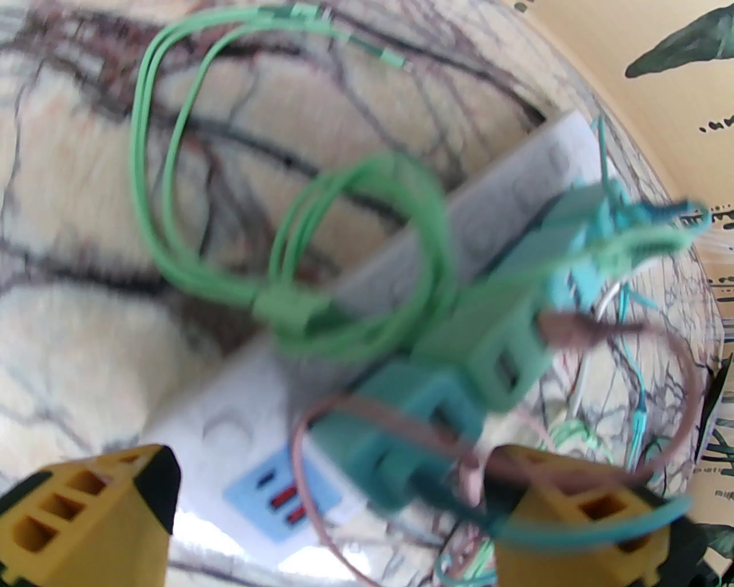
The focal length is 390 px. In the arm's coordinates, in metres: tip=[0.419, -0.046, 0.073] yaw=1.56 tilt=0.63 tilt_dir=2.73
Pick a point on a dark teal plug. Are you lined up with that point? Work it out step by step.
Dark teal plug: at (381, 463)
Spot straight below the gripper: (287, 427)
Error right in the picture ≈ 0.017 m
Error up in the picture ≈ -0.003 m
Picture right, in the arm's axes = (cos(yaw), sin(yaw)) = (cos(1.56), sin(1.56)) = (0.011, 1.000)
Picture up, in the arm's axes = (-sin(yaw), cos(yaw)) = (-1.000, 0.011)
Move = error right × picture right + error up × picture up = 0.017 × (0.011, 1.000) + (-0.003) × (-1.000, 0.011) = (0.003, 0.017) m
New position = tip + move = (0.419, -0.046) + (0.003, 0.017) = (0.422, -0.029) m
Distance to move = √(0.003² + 0.017²) = 0.017 m
Lined up (within 0.02 m)? 0.017 < 0.02, so yes
